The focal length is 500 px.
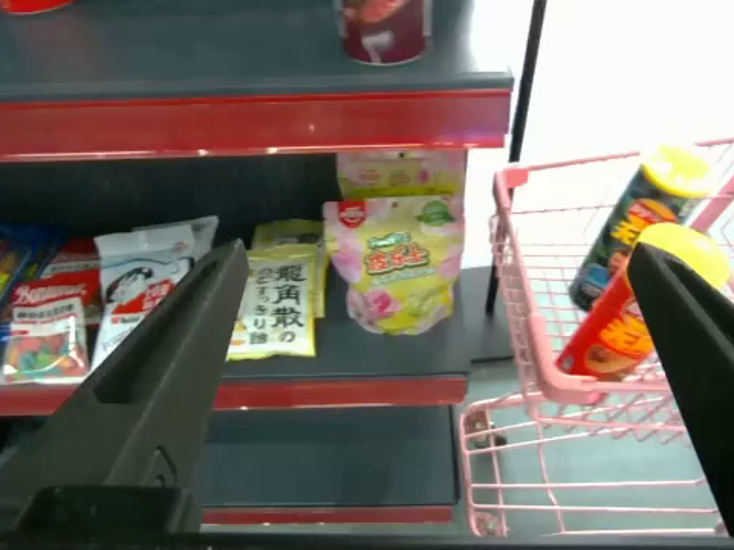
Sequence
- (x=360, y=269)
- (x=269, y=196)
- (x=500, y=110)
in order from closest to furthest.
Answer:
(x=500, y=110)
(x=360, y=269)
(x=269, y=196)

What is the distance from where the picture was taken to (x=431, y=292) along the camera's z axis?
25.74 inches

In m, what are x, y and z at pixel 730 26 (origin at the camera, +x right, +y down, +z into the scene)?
(1.907, -1.308, 2.504)

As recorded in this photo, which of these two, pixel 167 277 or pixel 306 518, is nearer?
pixel 167 277

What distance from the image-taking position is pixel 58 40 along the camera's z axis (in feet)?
1.363

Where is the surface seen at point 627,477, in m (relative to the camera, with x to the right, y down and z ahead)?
(0.563, 0.438, 1.045)

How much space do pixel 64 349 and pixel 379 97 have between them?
59.9 centimetres

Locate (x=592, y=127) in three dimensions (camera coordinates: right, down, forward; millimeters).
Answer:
(928, -607, 2001)

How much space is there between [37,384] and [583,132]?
6.501ft

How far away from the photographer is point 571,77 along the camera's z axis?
2.257m

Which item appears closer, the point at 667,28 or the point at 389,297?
the point at 389,297

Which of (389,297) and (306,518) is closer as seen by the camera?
(389,297)

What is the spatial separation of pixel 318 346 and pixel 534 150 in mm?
1536

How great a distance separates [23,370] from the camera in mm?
699

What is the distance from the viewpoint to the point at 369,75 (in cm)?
33.8

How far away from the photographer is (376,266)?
0.625 metres

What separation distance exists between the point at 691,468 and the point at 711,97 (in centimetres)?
179.5

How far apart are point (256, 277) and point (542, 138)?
1601mm

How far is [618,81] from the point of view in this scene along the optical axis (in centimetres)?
220.9

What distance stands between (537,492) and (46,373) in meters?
0.910

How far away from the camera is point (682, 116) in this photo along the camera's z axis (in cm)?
201.4

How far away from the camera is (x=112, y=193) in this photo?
0.812 metres

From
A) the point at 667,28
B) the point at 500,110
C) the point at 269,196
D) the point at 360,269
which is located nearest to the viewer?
the point at 500,110
